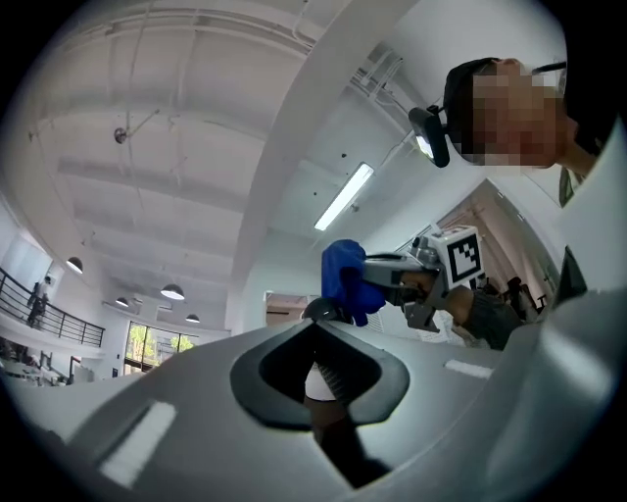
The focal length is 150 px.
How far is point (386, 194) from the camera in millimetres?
2478

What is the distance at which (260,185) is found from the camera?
83.6cm

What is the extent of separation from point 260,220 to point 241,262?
65.1cm

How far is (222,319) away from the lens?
16.757ft

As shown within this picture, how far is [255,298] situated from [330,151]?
9.605 ft

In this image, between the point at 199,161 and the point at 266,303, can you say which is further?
the point at 266,303

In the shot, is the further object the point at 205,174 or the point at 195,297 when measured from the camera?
the point at 195,297

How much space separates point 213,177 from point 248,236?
1.841 metres

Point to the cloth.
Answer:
[343,278]

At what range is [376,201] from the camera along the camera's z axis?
265.4 centimetres

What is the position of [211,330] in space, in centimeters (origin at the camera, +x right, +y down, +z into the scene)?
(-433.2, 345.8, 504.0)

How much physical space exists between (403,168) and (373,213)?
0.983m

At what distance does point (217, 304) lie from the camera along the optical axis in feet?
15.611

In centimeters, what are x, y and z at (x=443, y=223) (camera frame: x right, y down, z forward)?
(170.2, -34.2, 157.4)

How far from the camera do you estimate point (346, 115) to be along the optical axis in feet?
5.401

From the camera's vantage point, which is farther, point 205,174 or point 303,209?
point 303,209

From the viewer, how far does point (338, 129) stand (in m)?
1.823

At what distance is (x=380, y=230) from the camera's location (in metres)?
2.492
